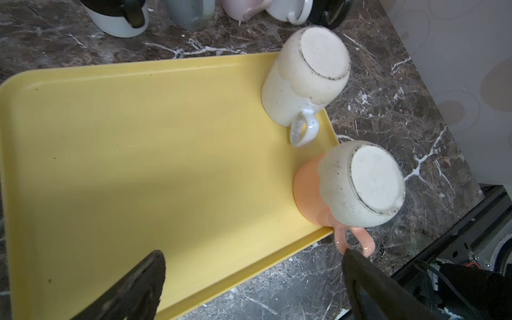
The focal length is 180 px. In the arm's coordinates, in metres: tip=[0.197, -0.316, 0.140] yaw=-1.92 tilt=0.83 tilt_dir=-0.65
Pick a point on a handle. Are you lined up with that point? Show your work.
Handle: pixel (306, 117)
Where the gripper would land if lowered straight down: (218, 242)
Error right in the picture ~ 0.093 m
Error up in the picture ~ 0.136 m
Picture right, in the arm's axes = (cos(yaw), sin(yaw)) = (cos(-1.92), sin(-1.92)) = (-0.342, -0.940)
Picture up, in the arm's axes = (-sin(yaw), cos(yaw)) = (0.940, -0.342)
Move = error right * picture right + error up * picture up = 0.093 * (-0.342, -0.940) + 0.136 * (0.940, -0.342) = (0.096, -0.134) m
New position = tip + move = (0.197, -0.316) + (0.096, -0.134) = (0.293, -0.450) m
Distance to move = sqrt(0.096**2 + (-0.134)**2) = 0.165 m
Lined up (within 0.02 m)? 0.165 >= 0.02, so no
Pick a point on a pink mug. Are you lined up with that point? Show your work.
Pink mug: pixel (349, 186)
Where the gripper would land if lowered straight down: (218, 242)
Error right in the picture ~ 0.106 m
Error up in the picture ~ 0.049 m
Picture right, in the arm's axes = (cos(yaw), sin(yaw)) = (cos(-1.92), sin(-1.92)) = (-0.342, -0.940)
Picture up, in the arm's axes = (-sin(yaw), cos(yaw)) = (0.940, -0.342)
Move = error right * picture right + error up * picture up = 0.106 * (-0.342, -0.940) + 0.049 * (0.940, -0.342) = (0.010, -0.116) m
New position = tip + move = (0.197, -0.316) + (0.010, -0.116) = (0.207, -0.432) m
Distance to move = sqrt(0.010**2 + (-0.116)**2) = 0.116 m
Lined up (within 0.02 m)? 0.116 >= 0.02, so no
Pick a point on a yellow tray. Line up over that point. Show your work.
Yellow tray: pixel (148, 157)
Where the gripper would land if lowered straight down: (218, 242)
Error right in the picture ~ -0.087 m
Error up in the picture ~ 0.089 m
Picture right, in the arm's axes = (cos(yaw), sin(yaw)) = (cos(-1.92), sin(-1.92)) = (-0.342, -0.940)
Picture up, in the arm's axes = (-sin(yaw), cos(yaw)) = (0.940, -0.342)
Move = error right * picture right + error up * picture up = -0.087 * (-0.342, -0.940) + 0.089 * (0.940, -0.342) = (0.113, 0.051) m
New position = tip + move = (0.197, -0.316) + (0.113, 0.051) = (0.310, -0.265) m
Distance to move = sqrt(0.113**2 + 0.051**2) = 0.124 m
Already lined up (within 0.02 m)? 0.124 >= 0.02, so no
